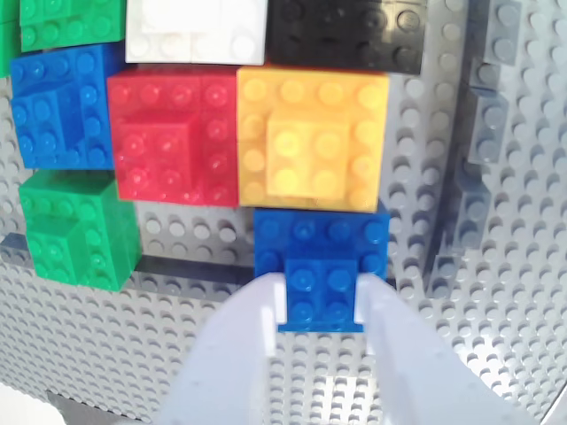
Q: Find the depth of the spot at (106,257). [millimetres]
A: 125 mm
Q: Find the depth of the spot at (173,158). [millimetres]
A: 101 mm
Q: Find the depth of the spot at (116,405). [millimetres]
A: 195 mm
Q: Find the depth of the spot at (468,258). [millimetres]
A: 143 mm
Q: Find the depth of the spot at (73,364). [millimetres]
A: 184 mm
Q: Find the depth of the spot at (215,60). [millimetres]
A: 99 mm
